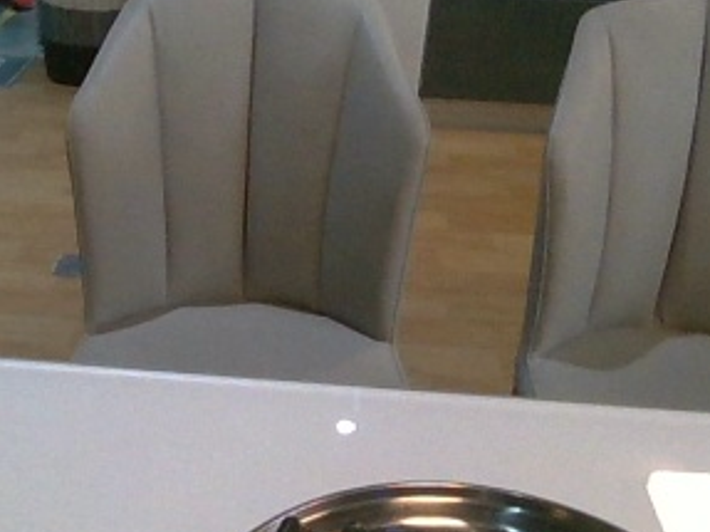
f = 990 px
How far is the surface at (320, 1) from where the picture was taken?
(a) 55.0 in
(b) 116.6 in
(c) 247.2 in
a
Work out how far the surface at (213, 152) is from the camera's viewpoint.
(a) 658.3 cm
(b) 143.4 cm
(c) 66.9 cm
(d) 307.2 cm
b
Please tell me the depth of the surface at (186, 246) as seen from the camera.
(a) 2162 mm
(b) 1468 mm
b
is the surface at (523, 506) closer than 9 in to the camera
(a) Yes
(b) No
b
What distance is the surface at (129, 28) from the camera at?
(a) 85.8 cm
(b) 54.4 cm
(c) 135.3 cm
c
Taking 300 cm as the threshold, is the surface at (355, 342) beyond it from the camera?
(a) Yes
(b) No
b
